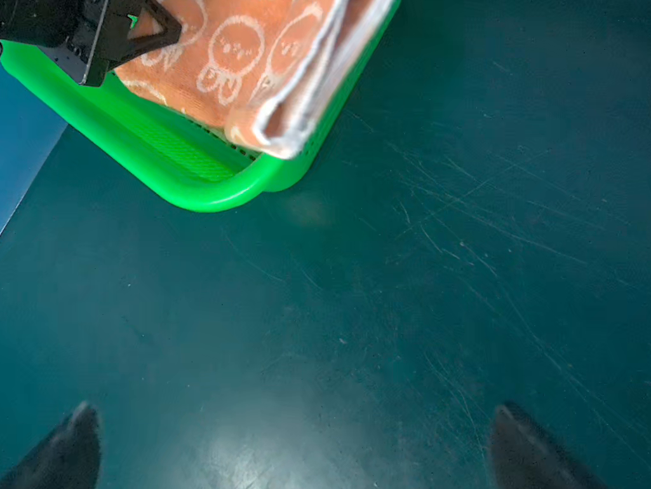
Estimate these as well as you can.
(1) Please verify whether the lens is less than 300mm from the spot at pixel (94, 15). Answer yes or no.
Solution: Yes.
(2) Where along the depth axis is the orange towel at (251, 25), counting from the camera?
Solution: About 290mm.
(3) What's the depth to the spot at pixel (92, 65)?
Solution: About 223mm.
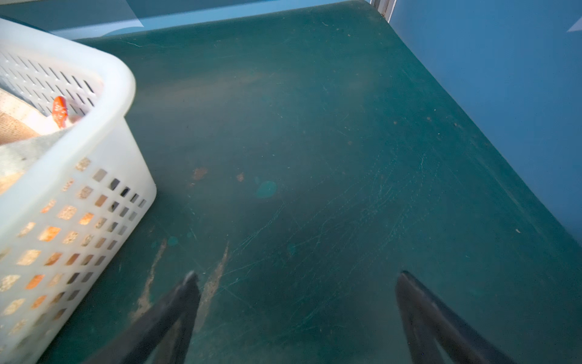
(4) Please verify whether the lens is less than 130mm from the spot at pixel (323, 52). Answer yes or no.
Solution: No.
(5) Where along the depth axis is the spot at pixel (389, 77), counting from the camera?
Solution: About 265mm.
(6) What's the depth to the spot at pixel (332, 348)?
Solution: About 132mm.
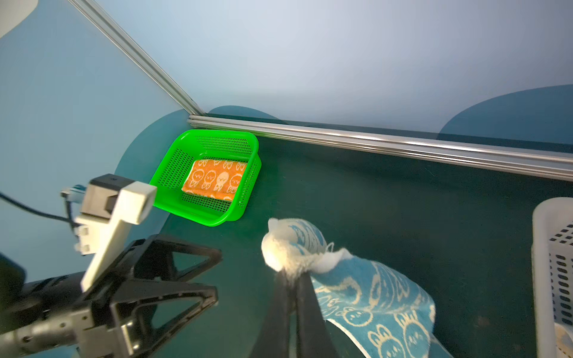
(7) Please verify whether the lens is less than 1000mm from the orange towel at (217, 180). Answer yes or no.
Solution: Yes.
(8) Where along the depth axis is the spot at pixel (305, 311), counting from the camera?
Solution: About 71mm.
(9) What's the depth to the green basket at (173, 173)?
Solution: About 711mm.
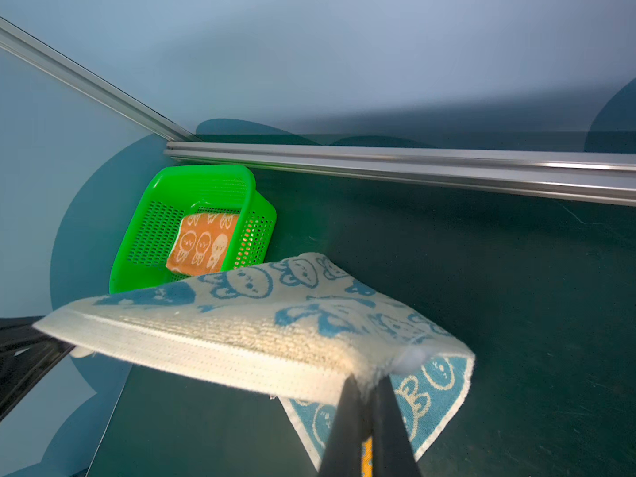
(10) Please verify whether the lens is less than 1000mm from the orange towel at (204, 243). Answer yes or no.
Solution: Yes.
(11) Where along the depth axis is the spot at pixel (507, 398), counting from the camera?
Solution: About 280mm.
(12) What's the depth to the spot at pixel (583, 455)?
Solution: About 236mm.
